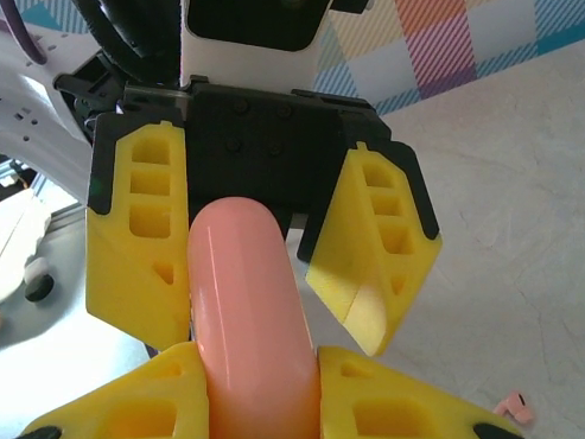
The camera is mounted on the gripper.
Which of the surface at (497, 277) and the surface at (305, 185) is at the front, depth-wise?
A. the surface at (305, 185) B. the surface at (497, 277)
-> A.
Which is nearer to the camera, would you say: the surface at (220, 186) or the surface at (392, 228)?
A. the surface at (392, 228) B. the surface at (220, 186)
-> A.
How far is the surface at (220, 186) located from the surface at (497, 277)?
A. 32 in B. 14 in C. 21 in
-> B.
How much is the distance from the surface at (414, 44) to the surface at (392, 228)?
A. 12 in B. 24 in
-> B.
Please report the distance between the lens and the surface at (414, 44).
A. 15 in B. 79 in C. 27 in D. 46 in
-> C.
Please report the distance between the lens and the surface at (106, 402).
A. 4 in B. 2 in C. 6 in D. 3 in
-> D.
What's the depth of the surface at (561, 229) in this frame?
A. 73 in B. 18 in C. 36 in
-> B.
How far is the surface at (305, 185) located from the surface at (106, 402)?
A. 2 in B. 5 in C. 3 in
-> B.
